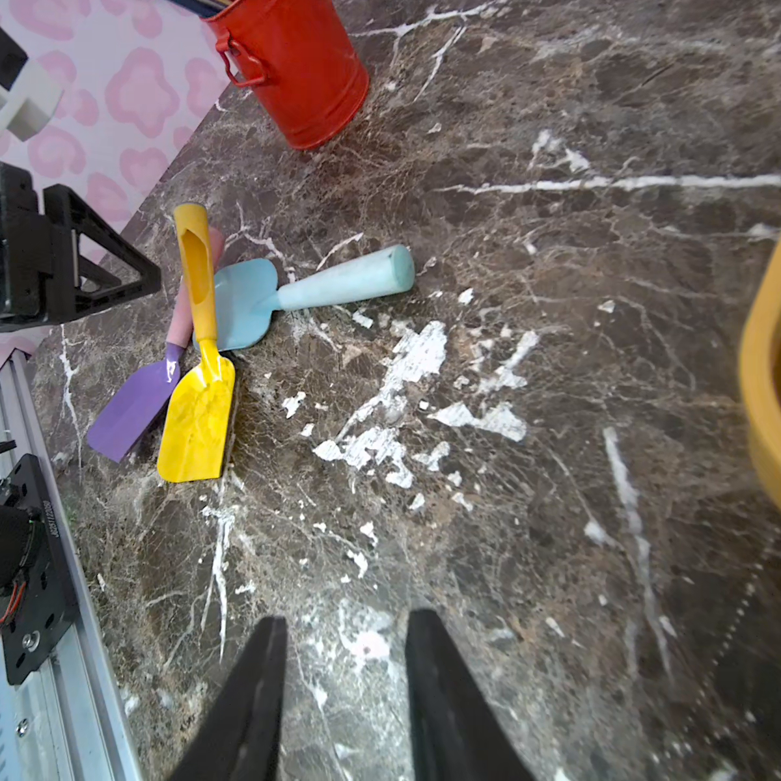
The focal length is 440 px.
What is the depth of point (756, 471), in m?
0.15
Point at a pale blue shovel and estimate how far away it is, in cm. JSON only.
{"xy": [374, 274], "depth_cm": 25.7}
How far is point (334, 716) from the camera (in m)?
0.20
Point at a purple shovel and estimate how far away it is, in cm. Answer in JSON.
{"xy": [140, 399], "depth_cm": 36.0}
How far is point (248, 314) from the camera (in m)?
0.34
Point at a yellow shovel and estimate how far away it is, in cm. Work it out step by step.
Pixel: (196, 424)
Edges: (192, 480), (208, 233)
Size in pixels = sqrt((208 - 192)^2 + (480 - 233)^2) = 248 px
Actual size: about 17.8 cm
Depth = focal length * actual size / size in pixels = 440 * 17.8 / 248 = 31.6 cm
